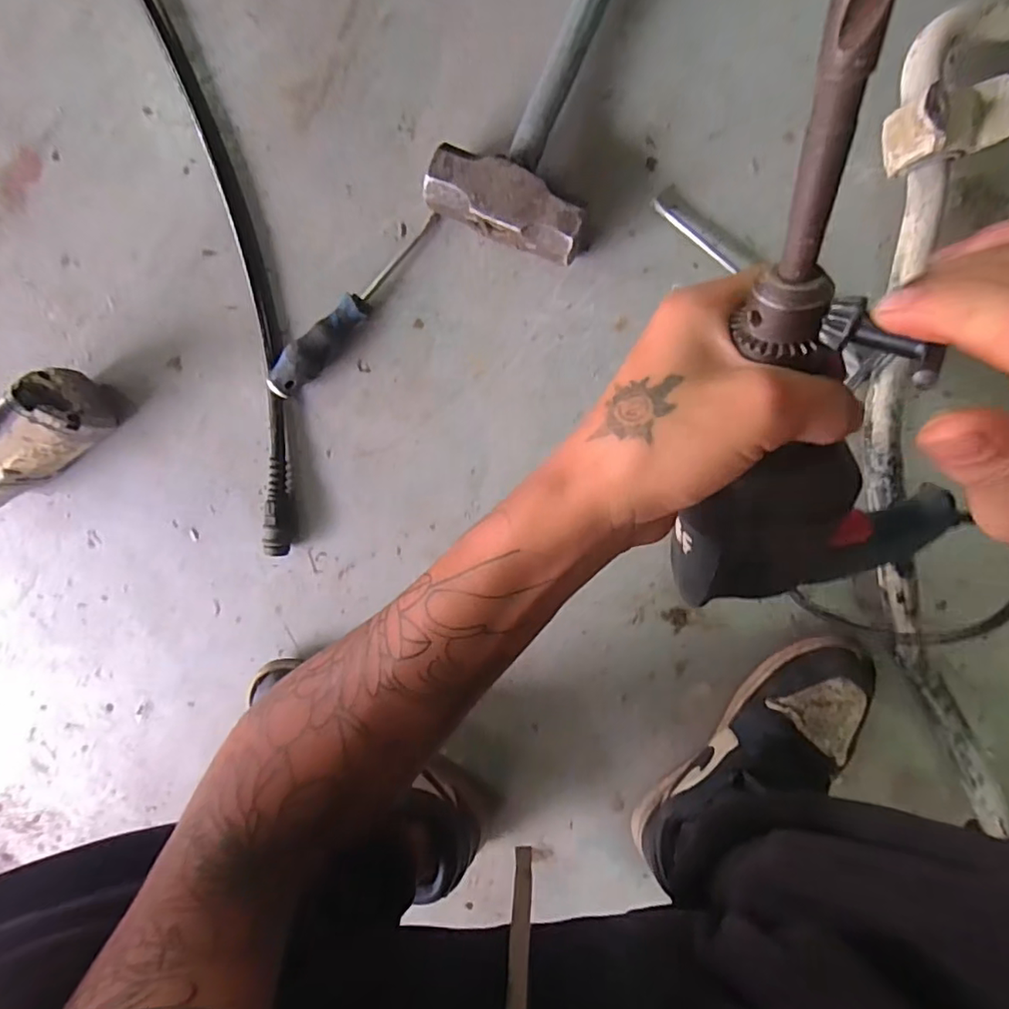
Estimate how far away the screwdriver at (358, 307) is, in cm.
49.1
